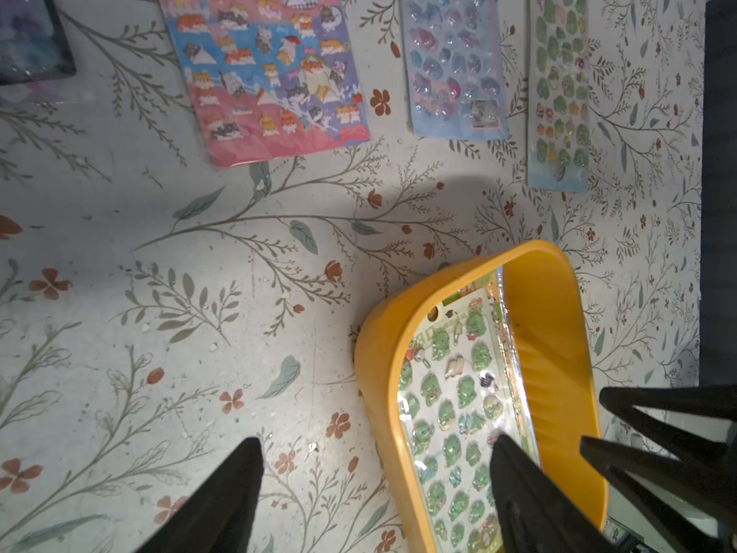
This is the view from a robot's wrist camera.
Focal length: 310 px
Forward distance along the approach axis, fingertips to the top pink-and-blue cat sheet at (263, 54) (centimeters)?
13.8
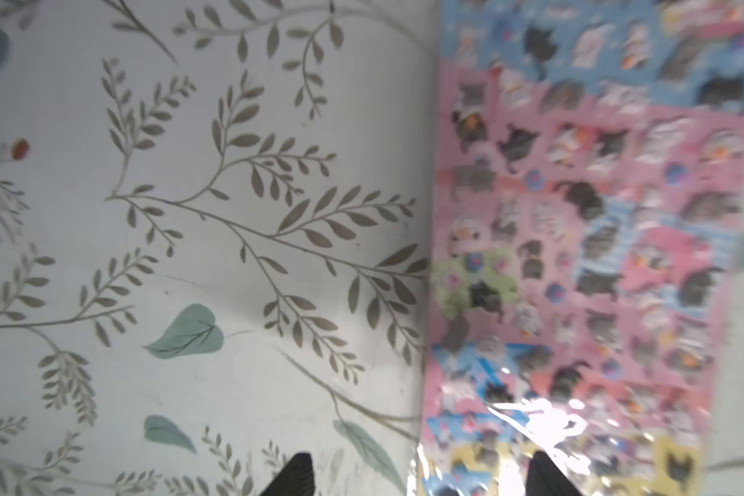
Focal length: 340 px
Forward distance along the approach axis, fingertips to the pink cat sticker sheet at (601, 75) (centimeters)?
5.7
